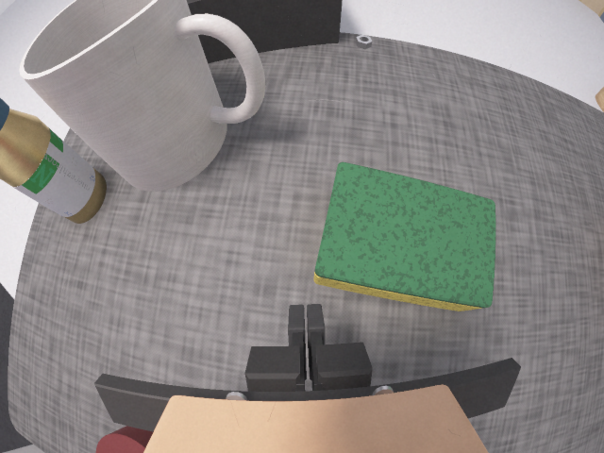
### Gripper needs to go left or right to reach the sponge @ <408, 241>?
To reach the sponge @ <408, 241>, the hand has to go right.

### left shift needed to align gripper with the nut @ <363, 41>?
no

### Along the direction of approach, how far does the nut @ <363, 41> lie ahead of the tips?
Moving straight along its axis, the tool tip reaches the level of the nut @ <363, 41> after 14.9 cm.

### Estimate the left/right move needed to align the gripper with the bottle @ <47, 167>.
Measured left/right from the fingertips, the bottle @ <47, 167> sits 14.9 cm to the left.

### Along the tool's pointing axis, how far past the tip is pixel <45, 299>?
The forward offset of pixel <45, 299> from the gripper's fingertips along the approach axis is 5.0 cm.

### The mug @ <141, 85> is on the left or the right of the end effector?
Compared with the jaws, the mug @ <141, 85> is off to the left.

